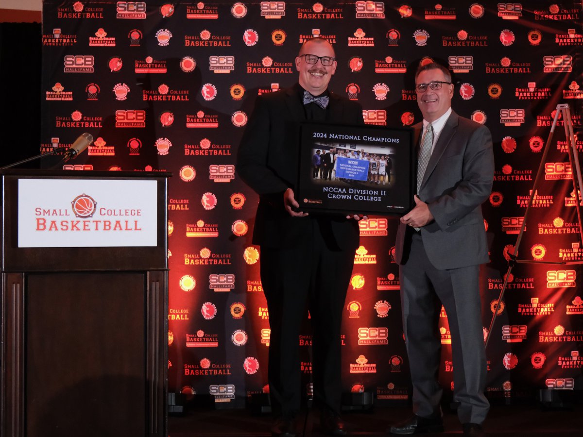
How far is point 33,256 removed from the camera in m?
2.29

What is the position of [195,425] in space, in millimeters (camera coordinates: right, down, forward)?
(-574, 1241, 3227)

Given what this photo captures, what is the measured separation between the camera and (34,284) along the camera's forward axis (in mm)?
2320

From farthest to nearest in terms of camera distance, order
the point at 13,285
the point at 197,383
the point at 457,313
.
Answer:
the point at 197,383 > the point at 457,313 > the point at 13,285

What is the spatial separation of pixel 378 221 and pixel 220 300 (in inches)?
48.7

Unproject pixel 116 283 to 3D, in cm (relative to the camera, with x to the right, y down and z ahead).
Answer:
(-77, 28, 237)

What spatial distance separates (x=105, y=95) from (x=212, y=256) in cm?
135

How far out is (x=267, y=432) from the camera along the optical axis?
9.96 ft

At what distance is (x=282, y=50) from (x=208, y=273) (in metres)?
1.65

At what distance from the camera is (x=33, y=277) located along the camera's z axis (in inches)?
91.3

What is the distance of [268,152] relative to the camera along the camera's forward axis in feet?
9.59

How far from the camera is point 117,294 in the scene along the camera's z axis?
237cm

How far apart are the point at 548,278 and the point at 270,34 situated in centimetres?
261

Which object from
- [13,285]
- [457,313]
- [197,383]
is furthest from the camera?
[197,383]

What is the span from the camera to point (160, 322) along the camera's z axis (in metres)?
2.39

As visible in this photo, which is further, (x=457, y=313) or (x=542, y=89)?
(x=542, y=89)

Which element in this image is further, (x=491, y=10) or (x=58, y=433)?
(x=491, y=10)

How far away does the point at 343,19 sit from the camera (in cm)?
381

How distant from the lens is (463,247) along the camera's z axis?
2.86 metres

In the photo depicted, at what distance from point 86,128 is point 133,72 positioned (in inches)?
20.2

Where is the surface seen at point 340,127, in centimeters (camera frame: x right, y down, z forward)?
(25, -46, 270)

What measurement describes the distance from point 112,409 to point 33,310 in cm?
55

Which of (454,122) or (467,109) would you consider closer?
(454,122)
